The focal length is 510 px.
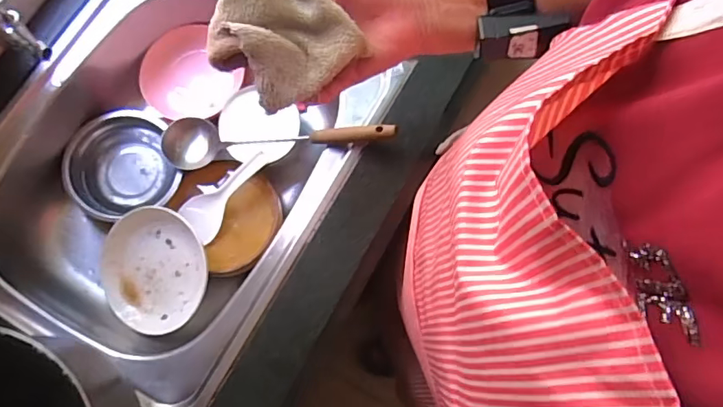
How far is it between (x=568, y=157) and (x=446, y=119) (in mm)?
375

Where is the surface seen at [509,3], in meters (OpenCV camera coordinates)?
(0.116, -0.157, 0.398)

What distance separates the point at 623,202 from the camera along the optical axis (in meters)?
0.214

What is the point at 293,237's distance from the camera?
566mm

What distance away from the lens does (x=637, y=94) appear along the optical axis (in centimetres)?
21.7

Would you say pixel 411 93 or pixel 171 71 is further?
pixel 171 71

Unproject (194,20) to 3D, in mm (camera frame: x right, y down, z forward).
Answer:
(-228, -249, 694)

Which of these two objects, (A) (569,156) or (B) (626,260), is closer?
(B) (626,260)

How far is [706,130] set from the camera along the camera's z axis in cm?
18.2

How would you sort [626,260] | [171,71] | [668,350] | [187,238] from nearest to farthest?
1. [668,350]
2. [626,260]
3. [187,238]
4. [171,71]

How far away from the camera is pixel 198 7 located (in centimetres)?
67.8

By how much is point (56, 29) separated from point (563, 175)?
2.119 ft

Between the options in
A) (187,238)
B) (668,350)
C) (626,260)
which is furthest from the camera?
(187,238)

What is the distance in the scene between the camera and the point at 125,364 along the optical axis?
0.534 m

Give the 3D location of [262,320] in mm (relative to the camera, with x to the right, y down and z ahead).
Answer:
(-103, 122, 529)

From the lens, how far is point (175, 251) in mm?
636

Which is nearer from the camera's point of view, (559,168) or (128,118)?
(559,168)

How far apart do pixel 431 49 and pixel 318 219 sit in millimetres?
228

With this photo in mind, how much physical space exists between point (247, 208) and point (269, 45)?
32.4 cm

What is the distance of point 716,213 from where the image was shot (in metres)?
0.174

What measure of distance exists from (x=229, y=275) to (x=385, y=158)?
0.816ft

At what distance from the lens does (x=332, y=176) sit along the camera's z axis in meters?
0.590

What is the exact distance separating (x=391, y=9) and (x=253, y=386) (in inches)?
14.95
